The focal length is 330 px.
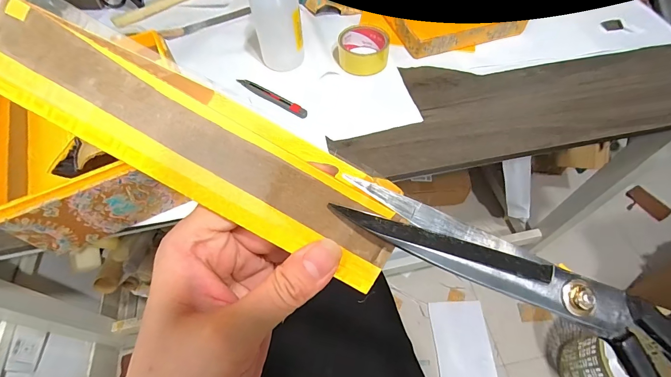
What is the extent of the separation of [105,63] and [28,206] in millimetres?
311

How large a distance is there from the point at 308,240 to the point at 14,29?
161 mm

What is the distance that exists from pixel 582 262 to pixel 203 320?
1.32 metres

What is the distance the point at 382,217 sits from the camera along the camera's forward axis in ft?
0.51

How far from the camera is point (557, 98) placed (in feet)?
1.83

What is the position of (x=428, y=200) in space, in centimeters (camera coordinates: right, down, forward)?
(33.2, 4.2, 119.5)

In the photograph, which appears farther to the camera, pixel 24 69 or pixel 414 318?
pixel 414 318

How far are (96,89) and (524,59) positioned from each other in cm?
65.0

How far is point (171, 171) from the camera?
6.06 inches

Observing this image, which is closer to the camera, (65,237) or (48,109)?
(48,109)

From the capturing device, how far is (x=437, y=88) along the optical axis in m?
0.58

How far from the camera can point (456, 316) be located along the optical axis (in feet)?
3.39

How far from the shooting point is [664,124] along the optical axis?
1.628 ft

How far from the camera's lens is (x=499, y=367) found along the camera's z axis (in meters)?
0.98

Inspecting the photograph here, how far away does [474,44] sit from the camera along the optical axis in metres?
0.63

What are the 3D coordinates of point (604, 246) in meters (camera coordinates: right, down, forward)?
(1.033, 0.224, 1.281)

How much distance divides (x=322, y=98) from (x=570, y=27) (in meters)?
0.52

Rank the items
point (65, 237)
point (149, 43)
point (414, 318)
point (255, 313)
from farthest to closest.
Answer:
point (414, 318)
point (149, 43)
point (65, 237)
point (255, 313)

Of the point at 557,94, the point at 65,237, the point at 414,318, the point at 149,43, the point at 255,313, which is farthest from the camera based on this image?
the point at 414,318

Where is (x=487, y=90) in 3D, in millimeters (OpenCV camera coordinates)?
(259, -168, 567)

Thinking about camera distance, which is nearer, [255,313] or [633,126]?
[255,313]

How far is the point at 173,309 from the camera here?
145mm

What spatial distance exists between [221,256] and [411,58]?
1.867 ft
